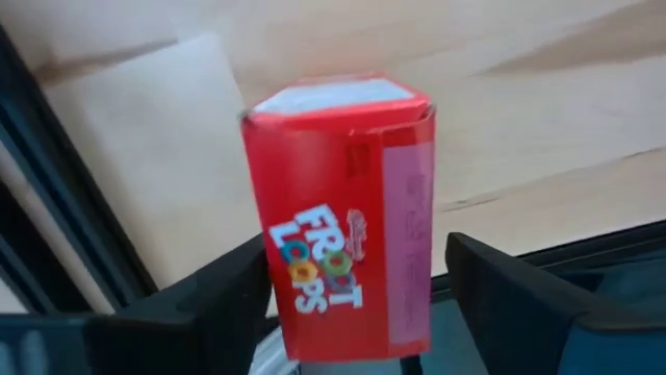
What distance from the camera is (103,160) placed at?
0.20 meters

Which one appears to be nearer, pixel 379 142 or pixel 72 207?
pixel 379 142

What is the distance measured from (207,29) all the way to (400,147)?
15.1 cm

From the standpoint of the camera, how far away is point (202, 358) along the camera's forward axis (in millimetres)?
59

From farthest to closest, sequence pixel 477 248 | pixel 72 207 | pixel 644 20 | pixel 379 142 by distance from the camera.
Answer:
pixel 72 207, pixel 644 20, pixel 477 248, pixel 379 142

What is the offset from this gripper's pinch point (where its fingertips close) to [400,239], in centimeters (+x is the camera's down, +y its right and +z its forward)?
(-0.7, 0.6, -2.8)

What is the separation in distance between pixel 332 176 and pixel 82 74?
18.8 cm

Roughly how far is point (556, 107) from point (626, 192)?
3.08 inches

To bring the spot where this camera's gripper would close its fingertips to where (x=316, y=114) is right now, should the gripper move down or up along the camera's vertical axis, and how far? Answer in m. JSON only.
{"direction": "up", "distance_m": 0.036}

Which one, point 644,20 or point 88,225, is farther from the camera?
point 88,225

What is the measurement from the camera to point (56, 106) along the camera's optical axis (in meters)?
0.19

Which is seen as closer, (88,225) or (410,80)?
(410,80)

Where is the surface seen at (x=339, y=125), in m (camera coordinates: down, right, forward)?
(-0.014, 0.001, 0.072)

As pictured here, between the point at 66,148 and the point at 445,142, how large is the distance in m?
0.22

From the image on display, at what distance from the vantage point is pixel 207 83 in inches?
7.34

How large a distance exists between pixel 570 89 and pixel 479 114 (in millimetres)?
51

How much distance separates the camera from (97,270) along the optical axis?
219 millimetres

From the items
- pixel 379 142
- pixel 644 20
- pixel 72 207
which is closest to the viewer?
pixel 379 142

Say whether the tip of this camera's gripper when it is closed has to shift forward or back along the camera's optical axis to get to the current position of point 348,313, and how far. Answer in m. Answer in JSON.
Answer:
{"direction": "back", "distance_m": 0.019}

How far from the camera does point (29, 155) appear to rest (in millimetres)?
187

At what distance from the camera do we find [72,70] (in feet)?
0.60

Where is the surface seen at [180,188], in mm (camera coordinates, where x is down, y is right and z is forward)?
(-2, -98, 212)

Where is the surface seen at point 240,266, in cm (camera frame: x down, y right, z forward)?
(1.7, -2.2, 7.8)

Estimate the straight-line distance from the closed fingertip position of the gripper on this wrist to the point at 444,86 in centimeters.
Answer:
11.9

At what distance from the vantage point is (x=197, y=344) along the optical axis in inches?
2.24

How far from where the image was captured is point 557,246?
0.744 feet

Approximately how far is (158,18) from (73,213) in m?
0.13
